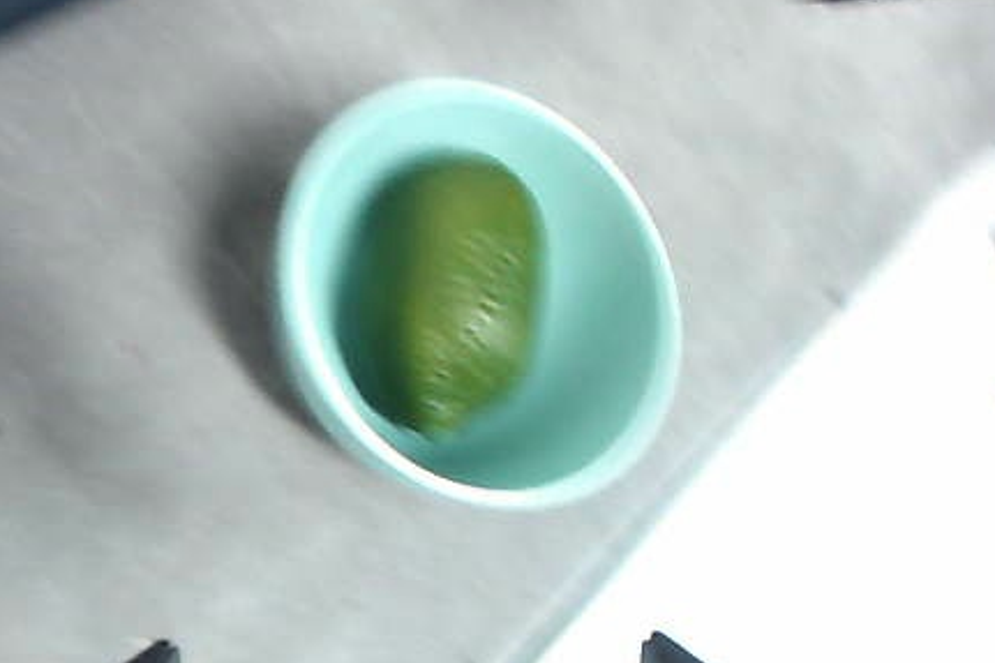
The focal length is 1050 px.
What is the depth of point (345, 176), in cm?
30.5
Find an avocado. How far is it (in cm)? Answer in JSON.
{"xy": [455, 289], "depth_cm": 29.2}
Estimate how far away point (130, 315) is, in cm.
29.8
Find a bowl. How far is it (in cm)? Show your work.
Pixel: (617, 322)
Opposite edges: (278, 228), (679, 362)
Span in pixels = sqrt((679 - 278)^2 + (362 - 228)^2) = 423 px
True span: about 12.4 cm
Depth = focal length * true span / span in pixels = 1050 * 12.4 / 423 = 30.8 cm
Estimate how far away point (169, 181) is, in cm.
31.1
